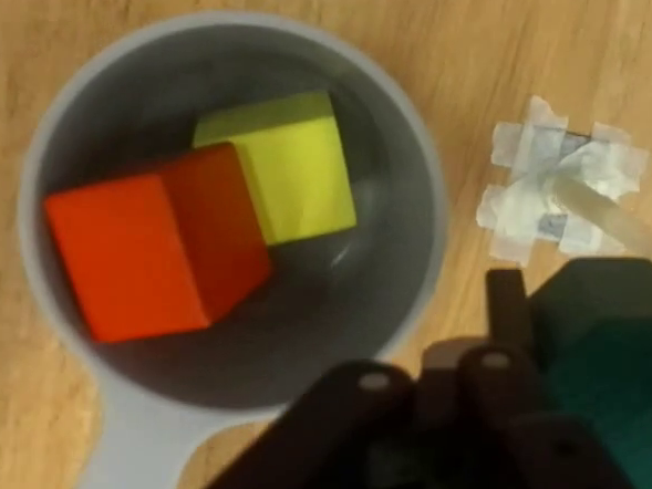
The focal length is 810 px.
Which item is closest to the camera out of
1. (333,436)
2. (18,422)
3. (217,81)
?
(333,436)

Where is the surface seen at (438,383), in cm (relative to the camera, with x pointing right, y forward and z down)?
(1.8, 12.7, 2.2)

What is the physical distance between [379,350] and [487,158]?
0.251 ft

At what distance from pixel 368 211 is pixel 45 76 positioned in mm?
90

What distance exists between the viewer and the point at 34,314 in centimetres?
23.8

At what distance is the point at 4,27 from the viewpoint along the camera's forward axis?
0.220 meters

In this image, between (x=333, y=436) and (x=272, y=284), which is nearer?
(x=333, y=436)

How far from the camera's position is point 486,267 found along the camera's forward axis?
0.782 feet

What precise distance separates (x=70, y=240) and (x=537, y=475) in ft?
0.375

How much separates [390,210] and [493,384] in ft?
0.358

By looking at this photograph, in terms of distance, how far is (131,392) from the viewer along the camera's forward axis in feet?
0.590

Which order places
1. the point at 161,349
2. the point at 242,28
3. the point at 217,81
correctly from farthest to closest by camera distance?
the point at 217,81 → the point at 161,349 → the point at 242,28

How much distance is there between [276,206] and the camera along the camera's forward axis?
199 mm

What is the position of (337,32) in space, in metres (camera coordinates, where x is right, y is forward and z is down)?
(0.003, 0.222, -0.058)

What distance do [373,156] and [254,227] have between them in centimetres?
4.5

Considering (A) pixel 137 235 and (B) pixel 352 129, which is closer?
(A) pixel 137 235

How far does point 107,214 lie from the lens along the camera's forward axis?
16.9cm

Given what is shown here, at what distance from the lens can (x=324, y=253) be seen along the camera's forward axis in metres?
0.236

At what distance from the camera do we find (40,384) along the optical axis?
0.242m

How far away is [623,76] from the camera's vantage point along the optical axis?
226 mm

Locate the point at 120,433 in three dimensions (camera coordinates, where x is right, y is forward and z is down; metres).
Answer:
(-0.042, 0.182, 0.040)

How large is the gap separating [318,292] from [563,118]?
0.285 feet

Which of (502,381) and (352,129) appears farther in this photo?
(352,129)
